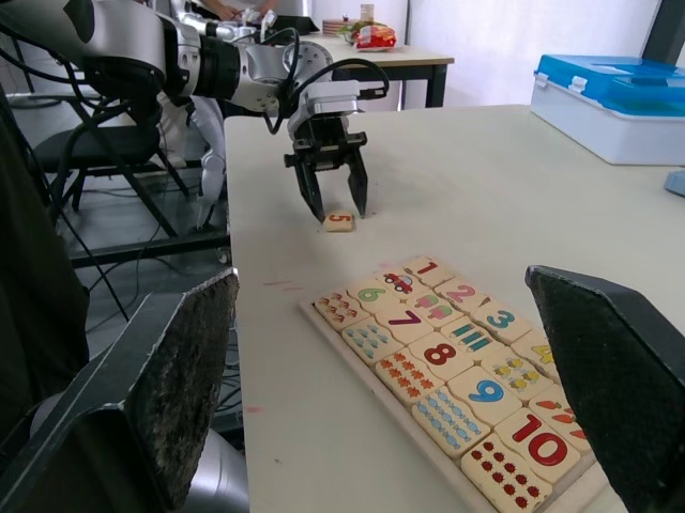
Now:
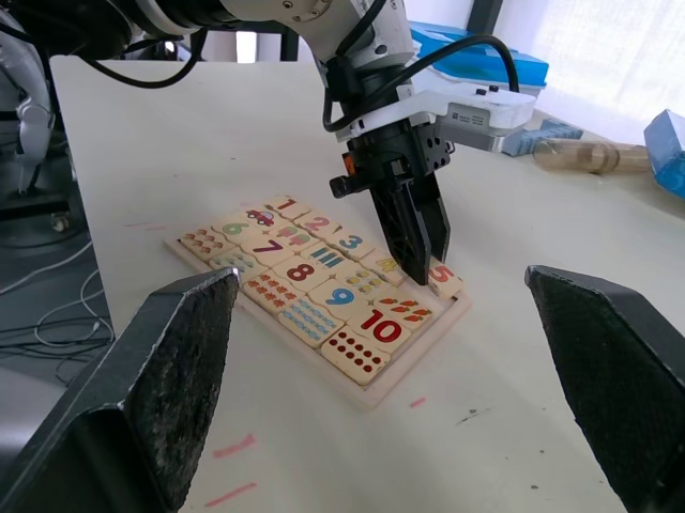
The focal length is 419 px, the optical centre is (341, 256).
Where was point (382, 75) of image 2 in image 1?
moved
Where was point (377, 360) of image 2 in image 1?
[534, 492]
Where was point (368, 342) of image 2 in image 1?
[522, 462]
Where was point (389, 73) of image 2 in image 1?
moved
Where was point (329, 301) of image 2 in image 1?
[472, 397]
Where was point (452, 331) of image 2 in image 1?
hidden
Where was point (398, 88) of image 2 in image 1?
moved
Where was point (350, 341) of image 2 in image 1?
[498, 457]
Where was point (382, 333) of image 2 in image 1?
[541, 452]
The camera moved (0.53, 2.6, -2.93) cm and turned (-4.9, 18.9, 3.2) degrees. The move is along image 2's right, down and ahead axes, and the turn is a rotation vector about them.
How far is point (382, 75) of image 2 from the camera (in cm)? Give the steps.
Same point in image 1: it moved, so can't triangulate
Depth ~ 26.7 cm
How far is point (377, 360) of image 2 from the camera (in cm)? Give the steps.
Same point in image 1: (534, 492)
Lens distortion: small
With the camera's turn undone = (534, 492) rotated by (4.9, -18.9, -3.2) degrees = (390, 422)
Disparity in y = 422 - 360 = 62 px
Pixels from centre = 422 - 256 = 166 px
Depth = (focal length * move down - pixels from centre * move ahead) / disparity = (419 * 2.6 - 166 * (-2.93)) / 62 = (1089.4 - (-486.38)) / 62 = 1575.78 / 62 = 25.4 cm
